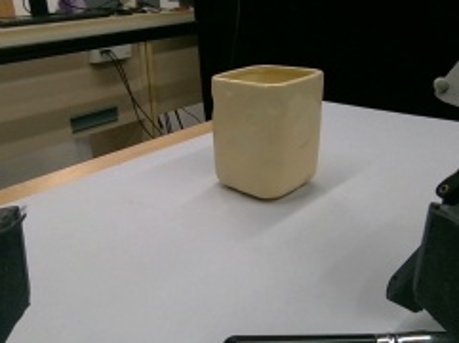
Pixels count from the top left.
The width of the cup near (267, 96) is 9.8 cm.
